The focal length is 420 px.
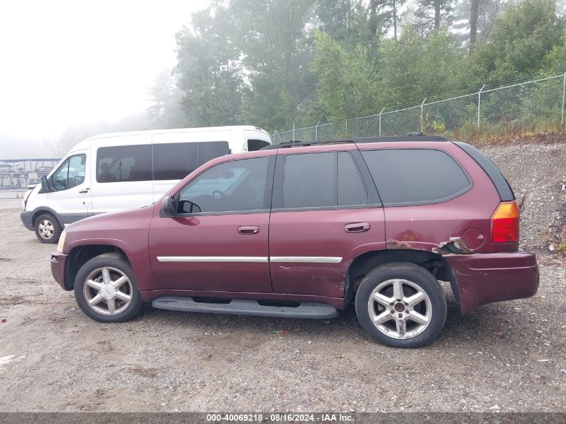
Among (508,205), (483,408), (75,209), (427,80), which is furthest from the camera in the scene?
(427,80)

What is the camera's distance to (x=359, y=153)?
3734 millimetres

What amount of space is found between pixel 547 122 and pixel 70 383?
11.8 metres

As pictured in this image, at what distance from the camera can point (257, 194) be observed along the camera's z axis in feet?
12.8

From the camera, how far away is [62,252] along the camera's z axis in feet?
14.5

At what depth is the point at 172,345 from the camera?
12.3 ft

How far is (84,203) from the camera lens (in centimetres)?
922

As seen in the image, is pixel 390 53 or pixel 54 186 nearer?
pixel 54 186

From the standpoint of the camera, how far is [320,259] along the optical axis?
357 centimetres

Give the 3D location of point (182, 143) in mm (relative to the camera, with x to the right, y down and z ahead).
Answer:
(-2104, -1450, 8720)

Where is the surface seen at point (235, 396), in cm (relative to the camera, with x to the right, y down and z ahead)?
(-33, 127, 286)

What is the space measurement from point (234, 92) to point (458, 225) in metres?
44.0

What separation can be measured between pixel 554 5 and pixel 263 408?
2259cm

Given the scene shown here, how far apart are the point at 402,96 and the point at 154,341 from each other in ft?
57.8

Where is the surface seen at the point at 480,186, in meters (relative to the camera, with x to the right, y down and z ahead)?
(1.59, -0.21, 3.34)

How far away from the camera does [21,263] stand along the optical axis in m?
7.57

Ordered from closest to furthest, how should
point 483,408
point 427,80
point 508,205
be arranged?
point 483,408 < point 508,205 < point 427,80

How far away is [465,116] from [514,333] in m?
11.4

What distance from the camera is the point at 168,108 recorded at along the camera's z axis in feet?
243

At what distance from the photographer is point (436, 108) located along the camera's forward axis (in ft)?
46.9

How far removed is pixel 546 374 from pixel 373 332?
4.12ft

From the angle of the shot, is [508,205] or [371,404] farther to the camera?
[508,205]
